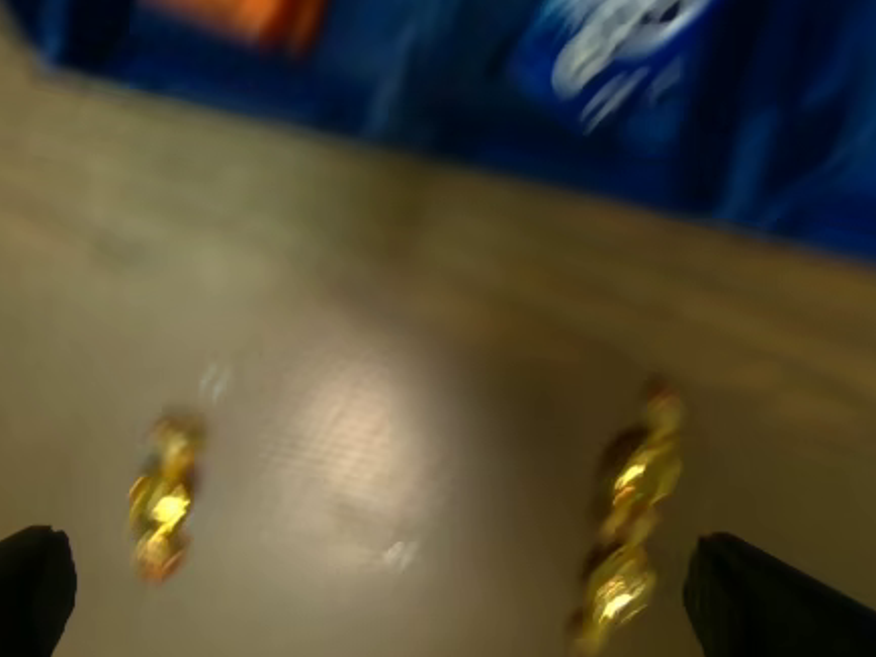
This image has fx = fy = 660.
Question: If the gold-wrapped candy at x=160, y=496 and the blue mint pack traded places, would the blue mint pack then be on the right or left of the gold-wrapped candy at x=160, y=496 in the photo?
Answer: Left.

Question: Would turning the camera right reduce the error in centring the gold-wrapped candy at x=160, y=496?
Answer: No.

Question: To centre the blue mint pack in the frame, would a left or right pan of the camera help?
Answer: Right.

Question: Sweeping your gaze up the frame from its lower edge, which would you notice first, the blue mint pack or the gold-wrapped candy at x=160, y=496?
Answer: The gold-wrapped candy.

